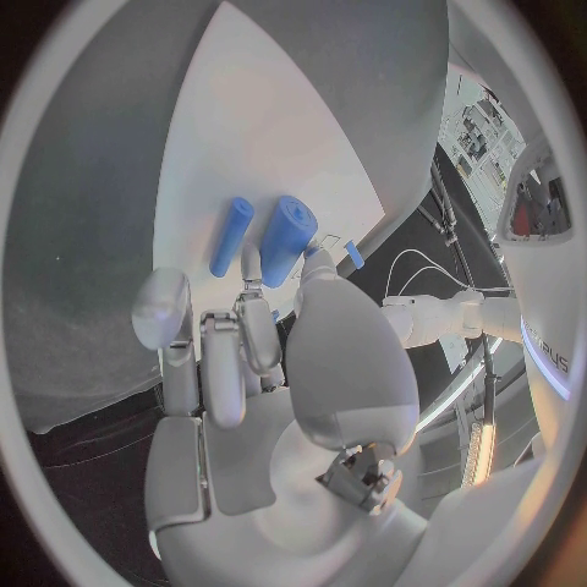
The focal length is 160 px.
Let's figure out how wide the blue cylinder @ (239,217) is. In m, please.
0.016 meters
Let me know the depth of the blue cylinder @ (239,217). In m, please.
0.094 meters
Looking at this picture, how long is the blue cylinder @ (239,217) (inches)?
2.1 inches
